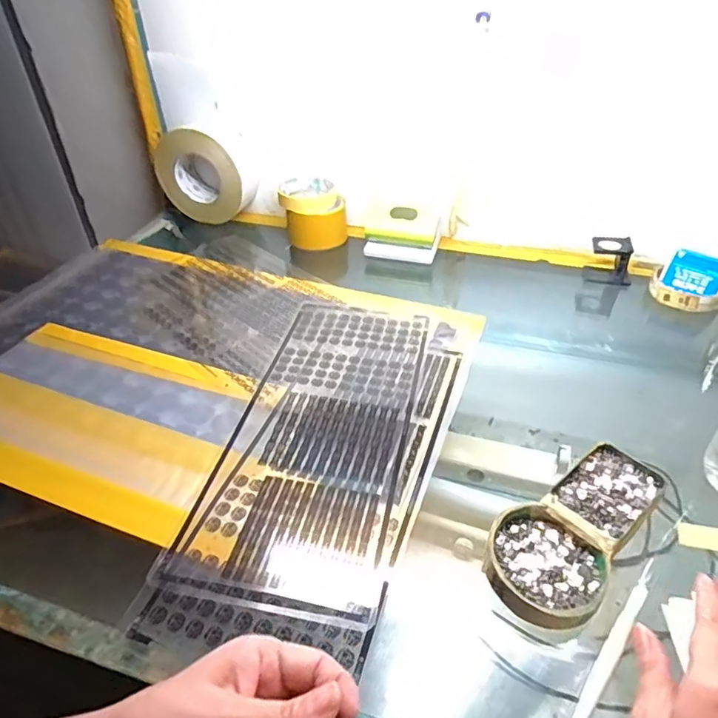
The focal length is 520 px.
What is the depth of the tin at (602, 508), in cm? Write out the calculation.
Edge pixels: (647, 466), (584, 540)
Real span: about 7.5 cm
Span in pixels = sqrt((647 - 584)^2 + (540 - 466)^2) = 97 px
Depth = focal length * real span / span in pixels = 520 * 7.5 / 97 = 40.2 cm
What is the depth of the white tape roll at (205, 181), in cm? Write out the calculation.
Edge pixels: (155, 174), (257, 174)
Real span: about 15.6 cm
Span in pixels = 257 - 155 = 102 px
Depth = focal length * real span / span in pixels = 520 * 15.6 / 102 = 79.5 cm
